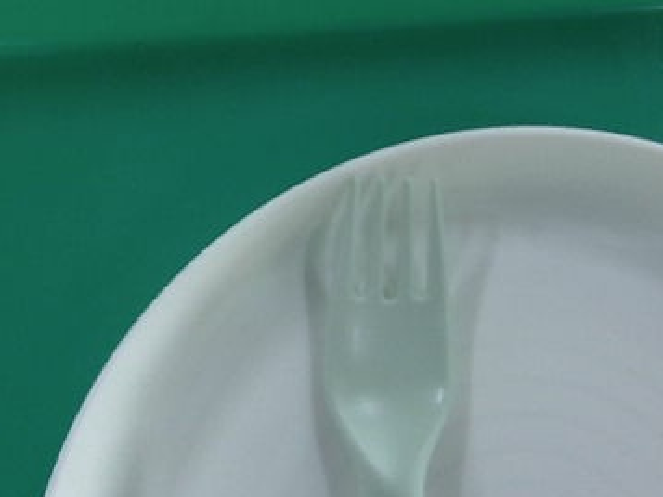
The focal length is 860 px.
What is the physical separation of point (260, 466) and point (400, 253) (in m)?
0.050

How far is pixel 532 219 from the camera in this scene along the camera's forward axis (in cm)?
17.4

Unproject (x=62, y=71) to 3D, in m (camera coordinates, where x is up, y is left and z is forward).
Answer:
(0.037, 0.056, 0.181)

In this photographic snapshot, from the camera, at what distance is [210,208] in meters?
0.180

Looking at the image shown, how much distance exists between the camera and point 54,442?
0.175m

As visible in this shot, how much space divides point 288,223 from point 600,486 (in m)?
0.082

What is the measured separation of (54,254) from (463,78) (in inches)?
3.65

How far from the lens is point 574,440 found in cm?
17.3

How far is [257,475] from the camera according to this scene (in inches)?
6.69

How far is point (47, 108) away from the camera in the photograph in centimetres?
18.1

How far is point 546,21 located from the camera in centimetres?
18.5

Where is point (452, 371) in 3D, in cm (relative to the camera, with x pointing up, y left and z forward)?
(-2.5, -2.4, 17.2)

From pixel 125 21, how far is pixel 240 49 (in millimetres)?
24

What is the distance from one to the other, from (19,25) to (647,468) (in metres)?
0.154

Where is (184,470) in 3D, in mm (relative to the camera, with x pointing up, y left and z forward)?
(-43, 28, 168)

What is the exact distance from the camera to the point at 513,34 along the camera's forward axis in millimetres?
185

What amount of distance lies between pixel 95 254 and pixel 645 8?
128 mm

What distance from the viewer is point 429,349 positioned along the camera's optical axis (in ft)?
0.560
